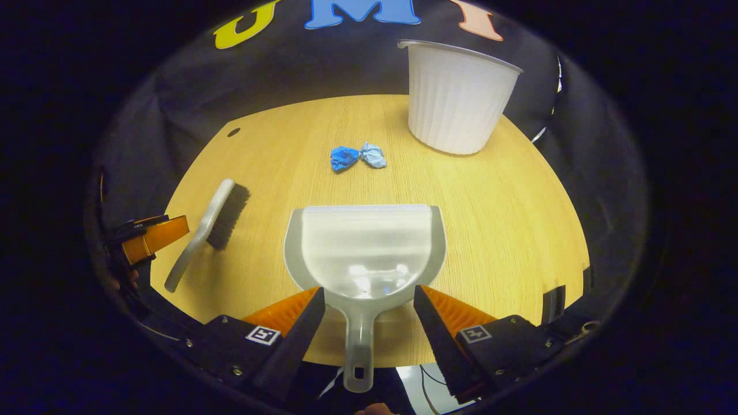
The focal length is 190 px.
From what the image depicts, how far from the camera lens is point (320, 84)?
439mm

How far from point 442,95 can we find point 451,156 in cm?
14.1

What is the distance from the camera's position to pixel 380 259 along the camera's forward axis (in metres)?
0.22

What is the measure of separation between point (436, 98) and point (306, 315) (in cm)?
33.5

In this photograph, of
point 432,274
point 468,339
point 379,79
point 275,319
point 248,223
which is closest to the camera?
point 468,339

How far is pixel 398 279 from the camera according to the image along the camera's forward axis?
207mm

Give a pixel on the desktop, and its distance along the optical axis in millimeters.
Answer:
(507, 190), 269 millimeters

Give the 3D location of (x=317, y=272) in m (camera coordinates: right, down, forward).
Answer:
(-0.065, 0.086, 0.214)

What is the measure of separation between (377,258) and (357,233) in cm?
4.4

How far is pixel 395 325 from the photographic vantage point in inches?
6.92

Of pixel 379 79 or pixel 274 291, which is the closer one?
pixel 274 291

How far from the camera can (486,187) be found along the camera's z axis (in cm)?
27.5

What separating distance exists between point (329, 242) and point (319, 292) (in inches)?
3.87

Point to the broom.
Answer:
[210, 227]

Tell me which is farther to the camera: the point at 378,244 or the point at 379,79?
the point at 379,79

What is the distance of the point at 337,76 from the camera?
1.358 ft

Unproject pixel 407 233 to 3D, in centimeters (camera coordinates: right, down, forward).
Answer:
(4.7, 3.1, 23.0)

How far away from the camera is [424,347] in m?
0.15

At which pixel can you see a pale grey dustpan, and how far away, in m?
(363, 253), 0.224 m

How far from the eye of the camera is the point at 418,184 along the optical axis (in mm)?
285

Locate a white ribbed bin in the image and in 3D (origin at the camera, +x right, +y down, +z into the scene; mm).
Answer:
[455,95], at (125, -193, 196)
